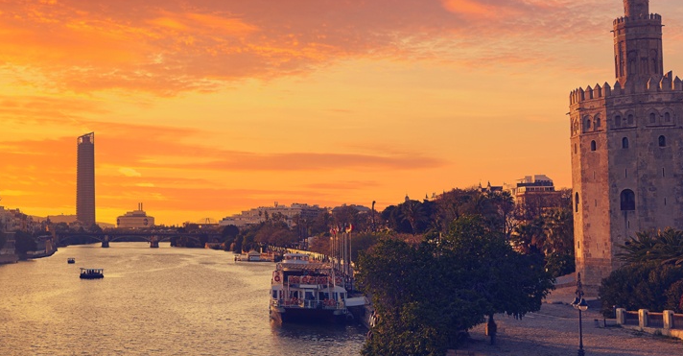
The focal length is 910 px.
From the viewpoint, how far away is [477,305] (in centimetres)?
4942

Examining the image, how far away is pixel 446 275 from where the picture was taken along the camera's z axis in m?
51.4

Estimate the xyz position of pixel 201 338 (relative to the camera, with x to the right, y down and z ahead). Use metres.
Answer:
(-11.81, 13.61, 77.49)

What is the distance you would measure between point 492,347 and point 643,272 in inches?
623

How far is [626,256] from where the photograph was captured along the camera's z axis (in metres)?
71.9

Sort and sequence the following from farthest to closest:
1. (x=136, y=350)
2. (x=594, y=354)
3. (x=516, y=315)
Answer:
(x=136, y=350) > (x=516, y=315) > (x=594, y=354)

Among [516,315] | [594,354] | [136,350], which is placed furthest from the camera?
[136,350]

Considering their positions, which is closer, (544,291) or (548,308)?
(544,291)

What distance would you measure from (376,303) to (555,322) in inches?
700

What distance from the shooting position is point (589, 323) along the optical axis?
61.8 metres

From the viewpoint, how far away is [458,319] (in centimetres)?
4807

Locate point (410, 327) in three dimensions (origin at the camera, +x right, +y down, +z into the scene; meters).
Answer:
(3.64, 7.92, 47.76)

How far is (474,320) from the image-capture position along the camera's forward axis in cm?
4954

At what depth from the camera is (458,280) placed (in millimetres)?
51939

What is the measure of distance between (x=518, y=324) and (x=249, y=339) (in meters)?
25.6

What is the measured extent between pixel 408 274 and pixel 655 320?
16.8 m

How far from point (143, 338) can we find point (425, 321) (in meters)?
37.6

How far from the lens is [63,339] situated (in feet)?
256

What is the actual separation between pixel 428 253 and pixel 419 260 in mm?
1153

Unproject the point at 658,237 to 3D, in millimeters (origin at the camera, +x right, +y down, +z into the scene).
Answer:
(24204, 4549, 68054)

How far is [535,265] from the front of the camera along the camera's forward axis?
56.8 metres

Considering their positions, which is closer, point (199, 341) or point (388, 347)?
point (388, 347)

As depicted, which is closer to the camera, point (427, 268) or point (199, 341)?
point (427, 268)
